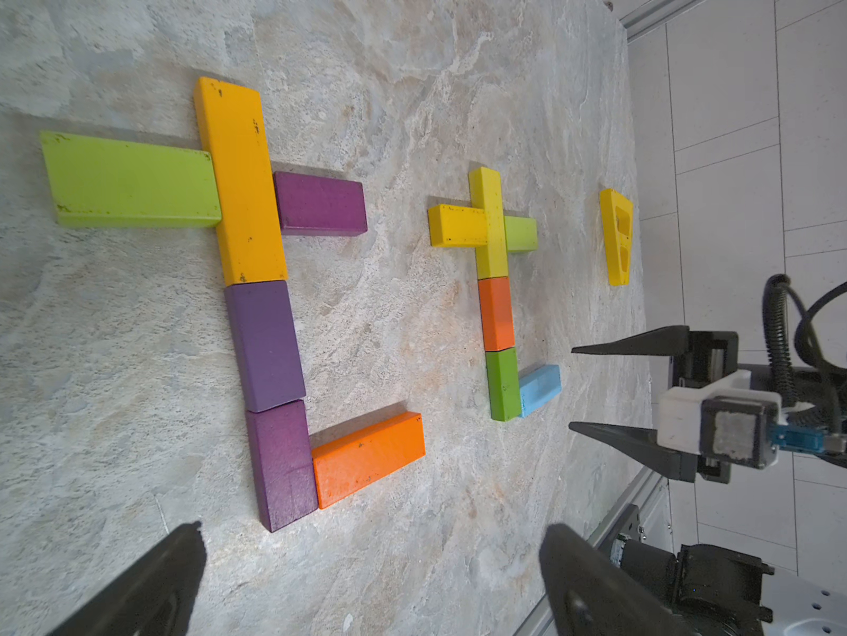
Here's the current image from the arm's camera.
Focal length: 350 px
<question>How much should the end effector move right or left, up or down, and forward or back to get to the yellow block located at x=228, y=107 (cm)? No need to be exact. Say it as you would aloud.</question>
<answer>Left: seven centimetres, up: ten centimetres, forward: thirteen centimetres.</answer>
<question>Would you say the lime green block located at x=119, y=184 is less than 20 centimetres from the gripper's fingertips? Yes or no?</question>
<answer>Yes.</answer>
